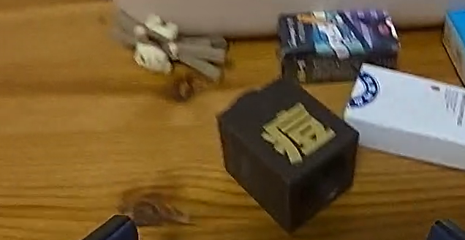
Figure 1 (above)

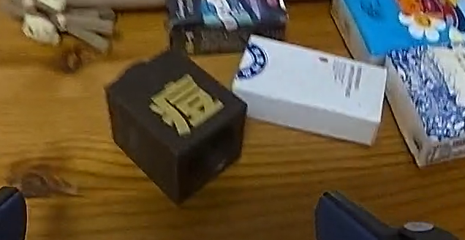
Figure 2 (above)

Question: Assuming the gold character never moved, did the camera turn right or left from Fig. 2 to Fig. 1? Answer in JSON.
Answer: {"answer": "left"}

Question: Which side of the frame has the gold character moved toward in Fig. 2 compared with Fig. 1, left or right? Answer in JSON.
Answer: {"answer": "left"}

